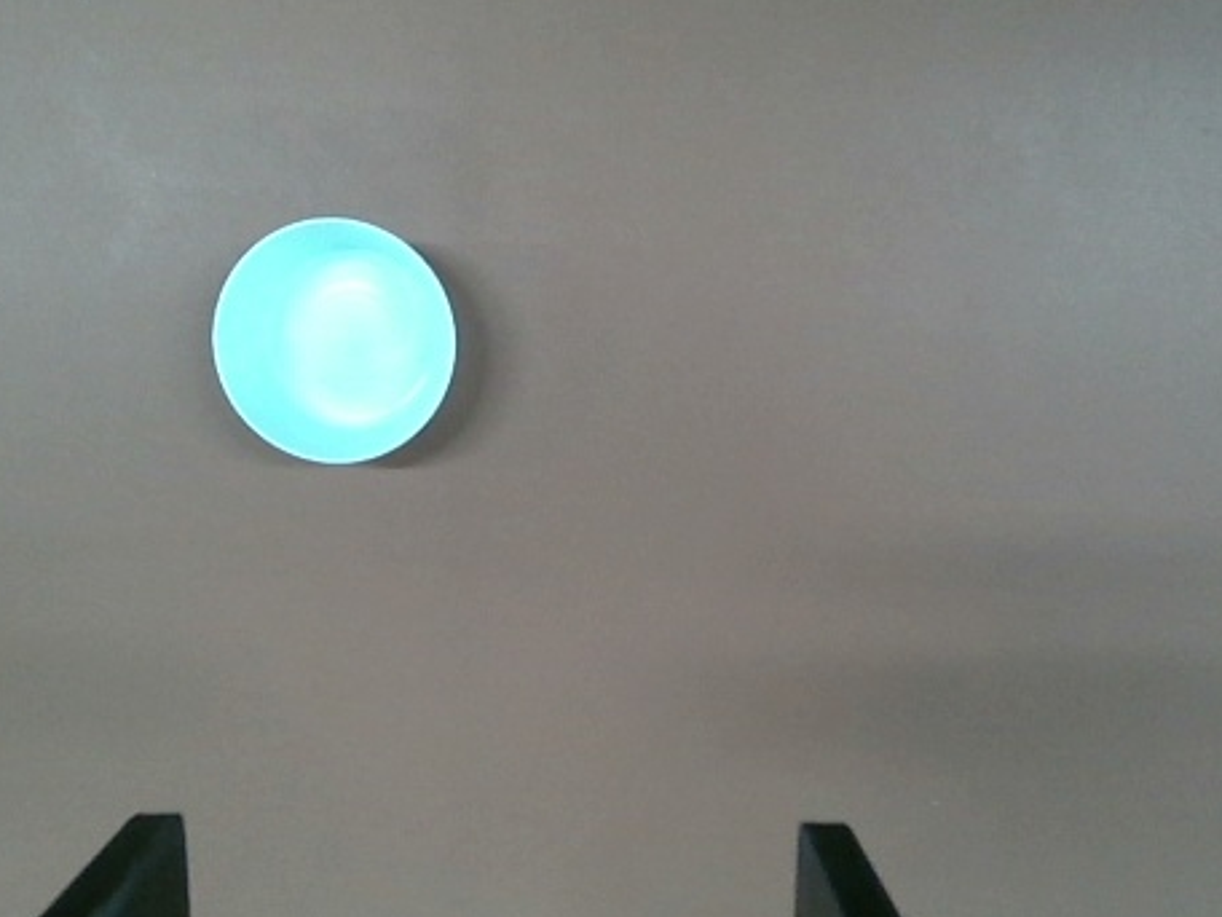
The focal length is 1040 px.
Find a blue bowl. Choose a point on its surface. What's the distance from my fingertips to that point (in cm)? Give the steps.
Where the fingertips would meet: at (501, 840), depth ≈ 16.4 cm
Blue bowl: at (333, 325), depth ≈ 54.8 cm
Forward = object depth − fingertip depth = 54.8 − 16.4 = 38.4 cm
Right of the fingertips ≈ -11.4 cm
Down from the fingertips ≈ -13.2 cm
Distance = √(forward² + right² + down²) = √(38.4² + (-11.4)² + (-13.2)²) = 42.2 cm
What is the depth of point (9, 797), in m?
0.58
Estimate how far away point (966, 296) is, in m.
0.54
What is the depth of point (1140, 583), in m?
0.56
